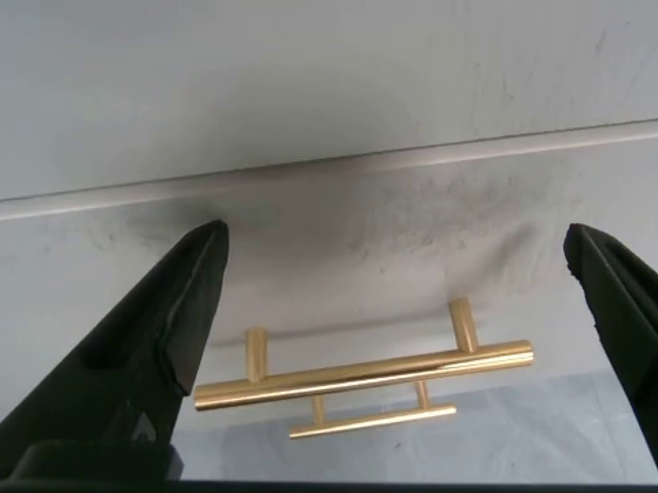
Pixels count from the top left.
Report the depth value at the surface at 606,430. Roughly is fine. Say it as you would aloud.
Fifty-seven centimetres
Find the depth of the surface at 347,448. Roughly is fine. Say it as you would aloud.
Sixty-three centimetres
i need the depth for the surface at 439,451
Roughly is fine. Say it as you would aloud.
Sixty centimetres
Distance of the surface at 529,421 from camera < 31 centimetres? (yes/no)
No
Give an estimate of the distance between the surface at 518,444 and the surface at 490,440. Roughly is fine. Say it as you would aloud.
Four centimetres
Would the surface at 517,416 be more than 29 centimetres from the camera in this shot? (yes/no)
Yes
